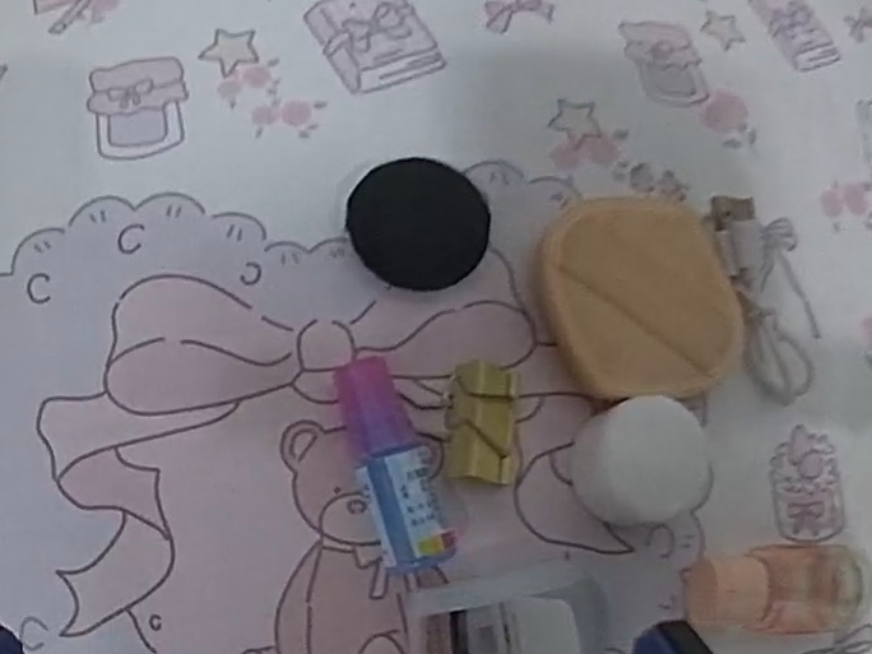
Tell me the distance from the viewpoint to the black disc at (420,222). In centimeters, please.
Close to 22.1 cm.
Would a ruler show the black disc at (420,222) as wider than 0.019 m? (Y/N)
Y.
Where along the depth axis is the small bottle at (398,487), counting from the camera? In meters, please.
The small bottle at (398,487) sits about 0.198 m away.
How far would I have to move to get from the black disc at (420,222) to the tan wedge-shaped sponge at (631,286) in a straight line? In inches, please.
Just about 2.5 in.
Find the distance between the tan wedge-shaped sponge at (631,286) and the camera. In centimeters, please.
About 21.4 cm.
